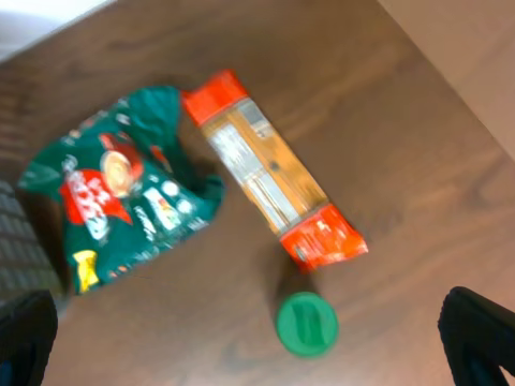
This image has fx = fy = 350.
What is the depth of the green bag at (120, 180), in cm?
40.8
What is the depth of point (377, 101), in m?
0.510
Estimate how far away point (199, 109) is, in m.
0.482
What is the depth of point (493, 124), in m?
0.485
